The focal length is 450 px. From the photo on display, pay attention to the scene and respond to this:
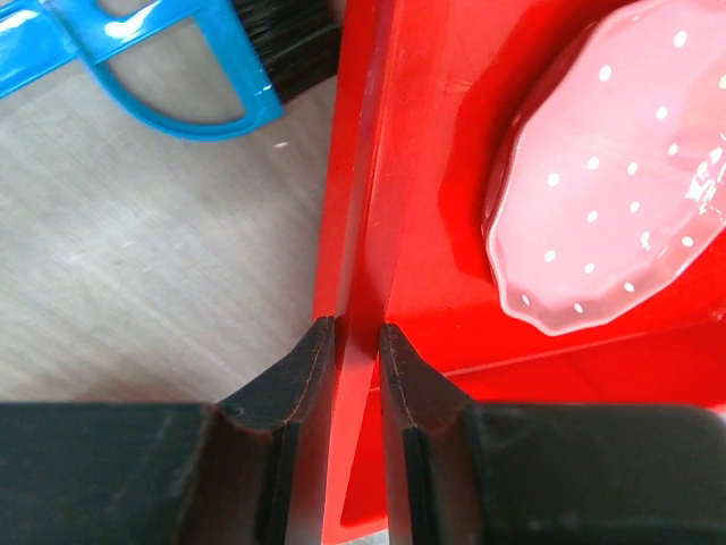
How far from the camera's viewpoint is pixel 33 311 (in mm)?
176

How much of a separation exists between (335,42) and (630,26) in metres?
0.110

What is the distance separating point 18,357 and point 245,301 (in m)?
0.095

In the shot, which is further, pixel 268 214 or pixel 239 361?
pixel 239 361

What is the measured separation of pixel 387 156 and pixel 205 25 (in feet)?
0.298

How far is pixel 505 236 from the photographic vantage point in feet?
0.682

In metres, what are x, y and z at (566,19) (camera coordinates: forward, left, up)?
(0.165, -0.076, 0.095)

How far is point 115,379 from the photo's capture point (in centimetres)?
20.7

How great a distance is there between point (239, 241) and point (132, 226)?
0.042 metres

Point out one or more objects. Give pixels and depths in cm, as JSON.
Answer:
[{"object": "red tray", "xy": [365, 170], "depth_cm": 10.3}]

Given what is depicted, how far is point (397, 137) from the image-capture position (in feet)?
0.324

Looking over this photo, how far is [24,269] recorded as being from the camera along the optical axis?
16.6 cm

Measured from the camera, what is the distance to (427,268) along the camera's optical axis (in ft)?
0.709

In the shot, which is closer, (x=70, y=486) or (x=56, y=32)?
(x=70, y=486)

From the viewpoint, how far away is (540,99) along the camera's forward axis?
0.172m

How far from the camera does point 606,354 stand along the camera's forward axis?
0.300 m

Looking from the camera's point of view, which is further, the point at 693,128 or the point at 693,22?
the point at 693,128

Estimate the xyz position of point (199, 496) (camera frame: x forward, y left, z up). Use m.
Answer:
(0.034, 0.013, -0.017)
